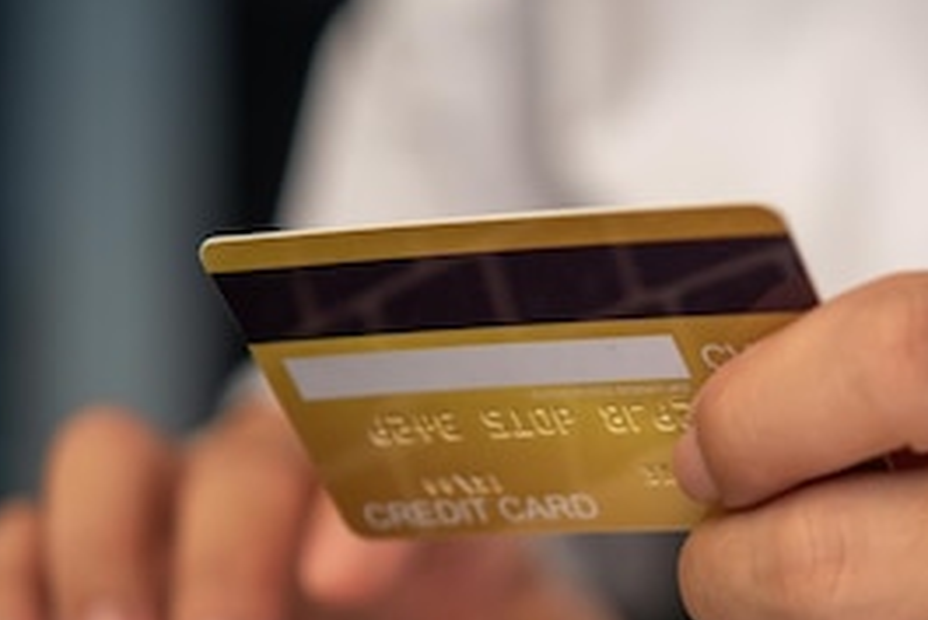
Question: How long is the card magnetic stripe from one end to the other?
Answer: 8.4 centimeters

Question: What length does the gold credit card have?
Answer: 8.3 centimeters

